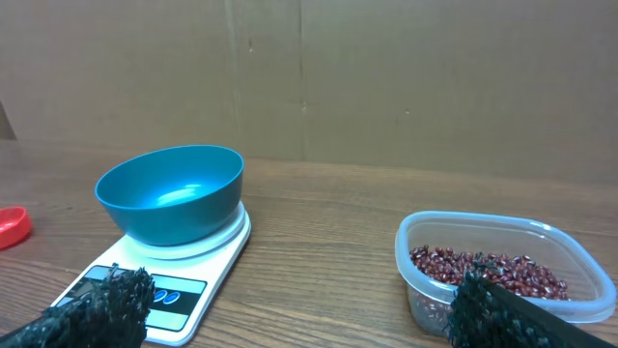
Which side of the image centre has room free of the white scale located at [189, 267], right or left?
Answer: Right
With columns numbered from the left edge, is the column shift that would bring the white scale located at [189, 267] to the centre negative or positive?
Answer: Positive
